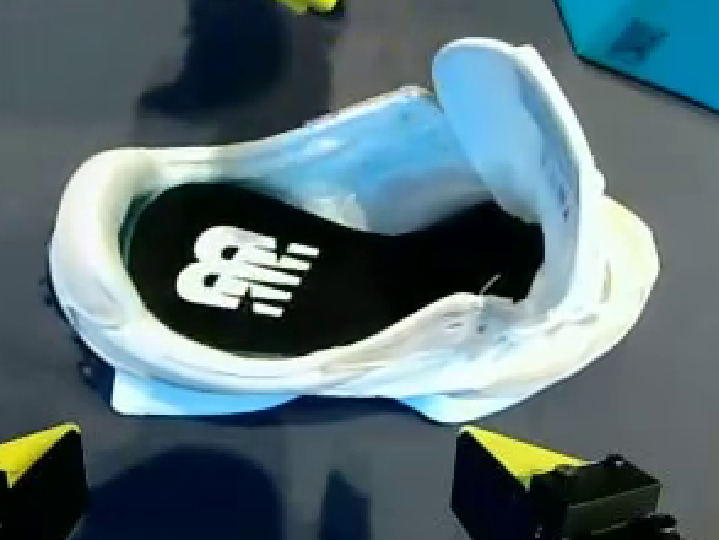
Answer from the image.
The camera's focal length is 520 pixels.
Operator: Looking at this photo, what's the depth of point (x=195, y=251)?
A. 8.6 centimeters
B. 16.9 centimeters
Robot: B.
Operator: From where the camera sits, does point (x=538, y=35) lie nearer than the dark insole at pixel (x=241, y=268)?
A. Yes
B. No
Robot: B.
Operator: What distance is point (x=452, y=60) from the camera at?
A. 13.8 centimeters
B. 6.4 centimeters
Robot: A.
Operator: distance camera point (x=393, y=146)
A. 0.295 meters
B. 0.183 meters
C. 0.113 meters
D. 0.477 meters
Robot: B.
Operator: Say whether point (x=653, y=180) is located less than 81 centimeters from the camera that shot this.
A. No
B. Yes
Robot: B.
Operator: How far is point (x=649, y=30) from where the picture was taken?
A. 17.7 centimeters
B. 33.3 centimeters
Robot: B.
